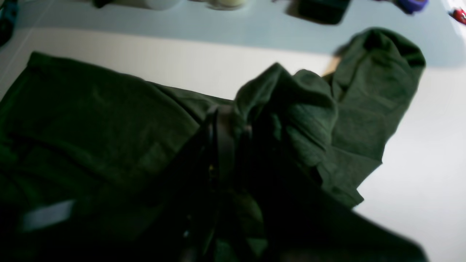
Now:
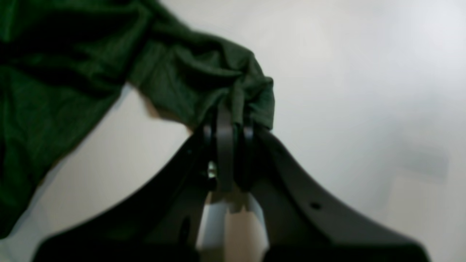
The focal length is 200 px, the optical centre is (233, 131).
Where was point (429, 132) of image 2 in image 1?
out of view
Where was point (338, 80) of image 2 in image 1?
out of view
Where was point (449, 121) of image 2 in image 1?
out of view
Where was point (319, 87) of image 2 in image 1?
out of view
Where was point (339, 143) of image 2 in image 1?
out of view
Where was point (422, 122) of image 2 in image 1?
out of view
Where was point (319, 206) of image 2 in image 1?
on the gripper
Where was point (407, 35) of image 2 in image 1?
out of view
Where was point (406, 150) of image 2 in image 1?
out of view
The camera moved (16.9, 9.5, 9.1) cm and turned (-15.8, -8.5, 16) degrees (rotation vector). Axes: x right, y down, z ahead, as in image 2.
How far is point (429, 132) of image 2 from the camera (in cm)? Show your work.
In image 1: out of view, so can't triangulate
Depth by eye ≈ 9.8 cm
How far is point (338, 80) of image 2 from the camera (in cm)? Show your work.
In image 1: out of view, so can't triangulate
Depth by eye ≈ 11.2 cm
